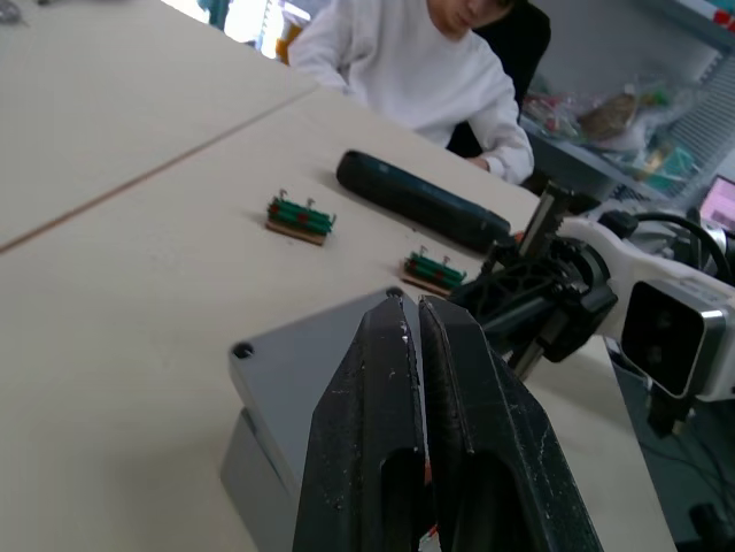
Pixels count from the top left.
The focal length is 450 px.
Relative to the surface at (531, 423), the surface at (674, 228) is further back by 0.210 m.
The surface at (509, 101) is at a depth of 1.047 m.
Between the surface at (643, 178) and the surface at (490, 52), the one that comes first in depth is the surface at (490, 52).
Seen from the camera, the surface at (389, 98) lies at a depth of 0.960 m.
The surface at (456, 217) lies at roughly 0.420 m from the camera.
